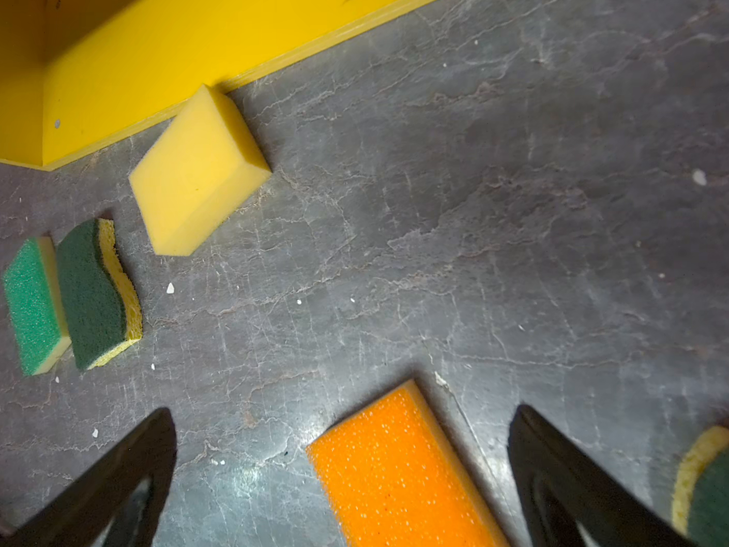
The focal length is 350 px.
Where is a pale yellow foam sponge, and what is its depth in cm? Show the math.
Location: (200, 171)
Edges: (144, 220), (244, 122)
Span in the image = sqrt((244 - 144)**2 + (220 - 122)**2) = 140 px
Real span ~ 10.1 cm
Depth = focal length * real span / span in the image = 350 * 10.1 / 140 = 25.2 cm
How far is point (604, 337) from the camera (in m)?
0.154
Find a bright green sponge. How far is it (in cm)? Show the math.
Location: (31, 288)
Edges: (24, 244), (47, 370)
Span in the image = sqrt((47 - 24)**2 + (370 - 244)**2) = 128 px
Real span ~ 12.4 cm
Depth = focal length * real span / span in the image = 350 * 12.4 / 128 = 33.9 cm
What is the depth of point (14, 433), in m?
0.390
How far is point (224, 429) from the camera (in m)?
0.248
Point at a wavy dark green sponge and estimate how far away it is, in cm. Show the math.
Location: (96, 288)
Edges: (84, 222), (112, 357)
Span in the image = sqrt((112 - 84)**2 + (357 - 222)**2) = 138 px
Real span ~ 11.5 cm
Depth = focal length * real span / span in the image = 350 * 11.5 / 138 = 29.2 cm
